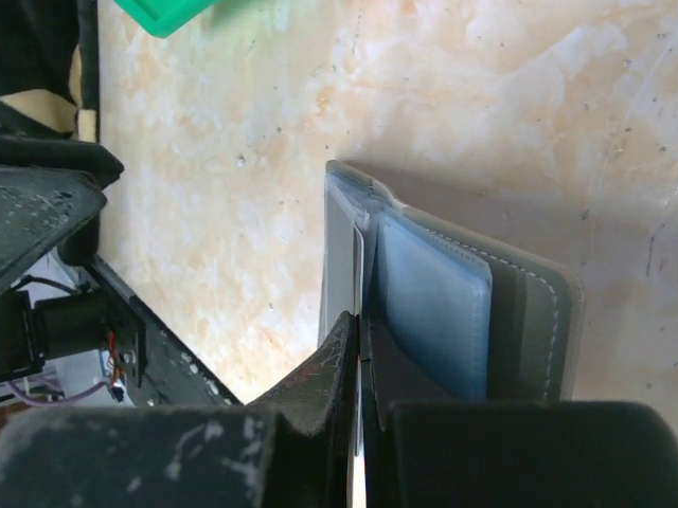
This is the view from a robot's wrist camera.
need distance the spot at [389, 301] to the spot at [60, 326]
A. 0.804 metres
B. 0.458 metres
B. 0.458 metres
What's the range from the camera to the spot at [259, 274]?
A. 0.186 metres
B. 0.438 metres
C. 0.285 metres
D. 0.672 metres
C. 0.285 metres
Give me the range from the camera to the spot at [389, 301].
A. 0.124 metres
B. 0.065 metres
A. 0.124 metres
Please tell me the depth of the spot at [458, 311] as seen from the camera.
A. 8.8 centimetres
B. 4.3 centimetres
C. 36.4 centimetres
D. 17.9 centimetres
A. 8.8 centimetres
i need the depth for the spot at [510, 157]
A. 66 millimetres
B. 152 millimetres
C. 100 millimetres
B. 152 millimetres
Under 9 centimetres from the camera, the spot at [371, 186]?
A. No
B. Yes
A. No
